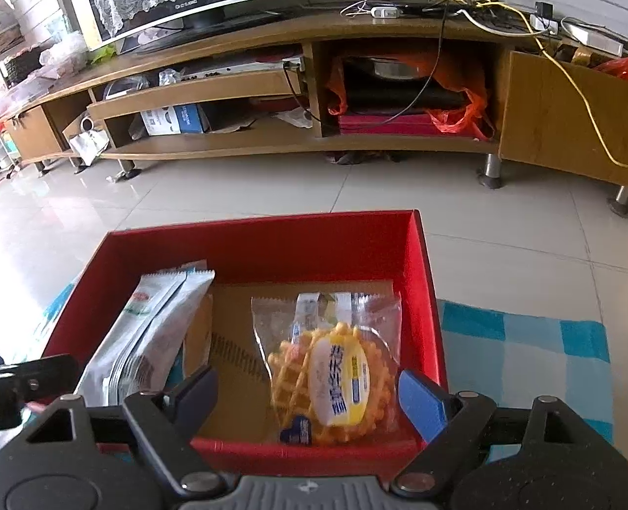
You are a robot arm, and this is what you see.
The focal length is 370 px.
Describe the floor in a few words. Shiny, pale tiles
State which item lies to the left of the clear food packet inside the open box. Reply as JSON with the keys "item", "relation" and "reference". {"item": "silvery-white packet", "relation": "left of", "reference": "clear food packet"}
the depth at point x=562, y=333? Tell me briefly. It's about 0.25 meters away.
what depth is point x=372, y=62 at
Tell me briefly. It's roughly 0.73 meters from the lens.
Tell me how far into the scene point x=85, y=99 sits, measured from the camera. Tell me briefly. 1.18 meters from the camera.
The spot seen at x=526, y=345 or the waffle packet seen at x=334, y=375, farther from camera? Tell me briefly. The spot seen at x=526, y=345 lies farther out.
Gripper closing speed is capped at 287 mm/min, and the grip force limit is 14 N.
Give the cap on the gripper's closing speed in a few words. 287 mm/min
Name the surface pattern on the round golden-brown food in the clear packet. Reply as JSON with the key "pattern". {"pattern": "grid"}
